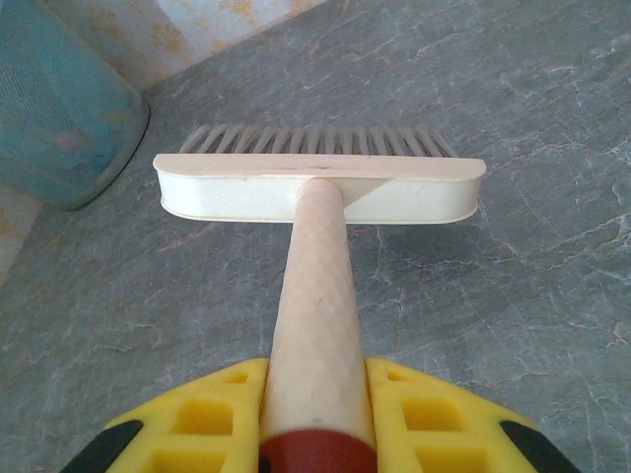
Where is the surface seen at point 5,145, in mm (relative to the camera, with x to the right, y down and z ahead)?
(-362, -101, 440)

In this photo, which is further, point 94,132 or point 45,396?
point 94,132

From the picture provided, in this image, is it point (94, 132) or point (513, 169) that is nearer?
point (513, 169)

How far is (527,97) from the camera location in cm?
26.0

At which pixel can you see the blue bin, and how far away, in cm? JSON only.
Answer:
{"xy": [54, 108], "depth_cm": 45.0}

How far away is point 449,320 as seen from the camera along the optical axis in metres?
0.220

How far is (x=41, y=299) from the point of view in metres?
0.485

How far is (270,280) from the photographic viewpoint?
0.995 feet

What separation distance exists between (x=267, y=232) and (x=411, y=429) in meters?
0.268

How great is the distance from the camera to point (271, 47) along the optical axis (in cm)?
47.6

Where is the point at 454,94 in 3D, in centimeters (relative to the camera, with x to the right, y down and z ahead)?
(10.3, -10.7, 29.4)

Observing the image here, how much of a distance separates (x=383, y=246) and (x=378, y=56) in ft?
0.660

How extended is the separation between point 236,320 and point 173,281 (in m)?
0.100

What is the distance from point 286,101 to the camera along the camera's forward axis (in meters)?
0.405

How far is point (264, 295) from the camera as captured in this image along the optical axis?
29.9 cm

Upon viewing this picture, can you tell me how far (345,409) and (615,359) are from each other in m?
0.169

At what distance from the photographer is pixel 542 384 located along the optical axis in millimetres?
184

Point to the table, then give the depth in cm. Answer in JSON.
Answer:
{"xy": [513, 296], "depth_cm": 20.9}

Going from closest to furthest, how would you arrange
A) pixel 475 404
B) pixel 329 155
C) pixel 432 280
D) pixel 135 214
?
pixel 475 404 < pixel 329 155 < pixel 432 280 < pixel 135 214
